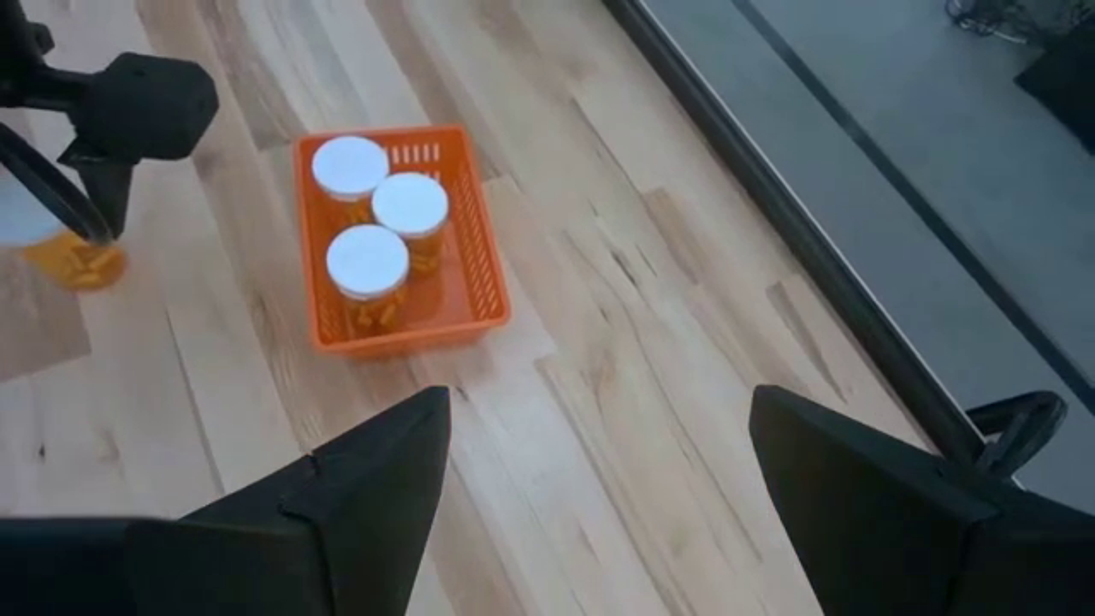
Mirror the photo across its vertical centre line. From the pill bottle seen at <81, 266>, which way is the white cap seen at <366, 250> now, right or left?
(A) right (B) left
B

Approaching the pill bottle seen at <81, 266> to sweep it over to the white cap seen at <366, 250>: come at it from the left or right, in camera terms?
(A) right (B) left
B

